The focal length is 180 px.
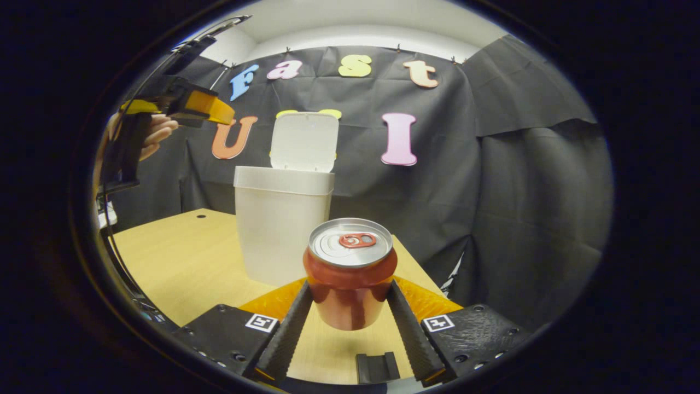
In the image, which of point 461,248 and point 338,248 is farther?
point 461,248

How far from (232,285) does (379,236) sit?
402 millimetres

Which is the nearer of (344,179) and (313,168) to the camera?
(313,168)

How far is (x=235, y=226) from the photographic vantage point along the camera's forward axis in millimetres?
662

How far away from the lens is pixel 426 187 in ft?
2.549

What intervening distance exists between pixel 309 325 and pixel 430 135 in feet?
3.043

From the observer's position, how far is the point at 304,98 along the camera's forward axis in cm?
77.0

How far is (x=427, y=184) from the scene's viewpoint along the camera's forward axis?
0.775 metres

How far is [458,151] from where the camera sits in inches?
28.41

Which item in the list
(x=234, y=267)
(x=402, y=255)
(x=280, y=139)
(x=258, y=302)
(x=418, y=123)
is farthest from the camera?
(x=418, y=123)

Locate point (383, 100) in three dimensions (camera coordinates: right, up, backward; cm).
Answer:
(16.1, 59.8, -75.2)

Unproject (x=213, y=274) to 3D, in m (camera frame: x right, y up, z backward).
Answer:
(-0.359, -0.211, -0.305)

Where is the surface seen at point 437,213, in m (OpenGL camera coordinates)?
(0.416, -0.061, -0.780)

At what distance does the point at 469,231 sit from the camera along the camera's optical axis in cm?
74.7

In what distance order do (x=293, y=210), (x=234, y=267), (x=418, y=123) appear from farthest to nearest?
(x=418, y=123)
(x=234, y=267)
(x=293, y=210)

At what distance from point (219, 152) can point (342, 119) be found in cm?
76.1

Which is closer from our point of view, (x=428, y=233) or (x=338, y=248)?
(x=338, y=248)

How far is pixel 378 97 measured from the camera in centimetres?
75.4

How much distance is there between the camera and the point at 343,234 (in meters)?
0.117

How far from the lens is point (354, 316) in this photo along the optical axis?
10.8cm

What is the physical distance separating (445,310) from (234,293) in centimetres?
40.7

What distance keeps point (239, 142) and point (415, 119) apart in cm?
95.6

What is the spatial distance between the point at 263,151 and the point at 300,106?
0.340 m
